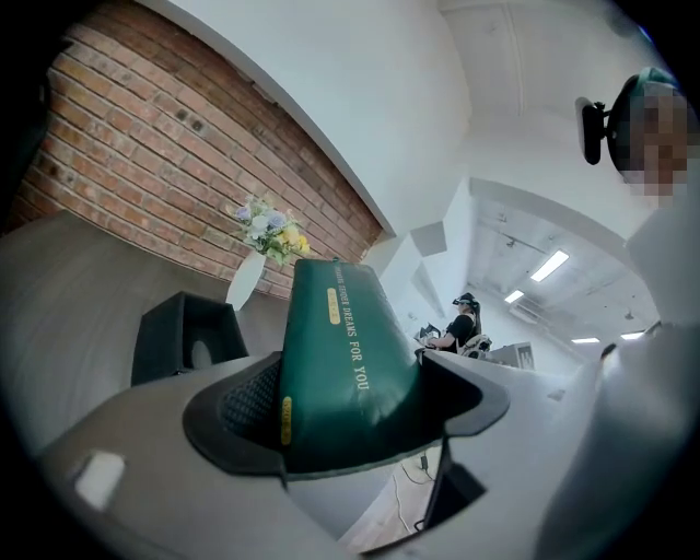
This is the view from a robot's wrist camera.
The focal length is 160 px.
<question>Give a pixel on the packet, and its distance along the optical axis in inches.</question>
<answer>339,360, 3.3 inches</answer>
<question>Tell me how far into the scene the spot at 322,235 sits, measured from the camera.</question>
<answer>about 31.9 inches</answer>
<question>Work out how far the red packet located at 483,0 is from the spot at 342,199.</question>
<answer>not in view</answer>
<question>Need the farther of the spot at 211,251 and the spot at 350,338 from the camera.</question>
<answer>the spot at 211,251</answer>
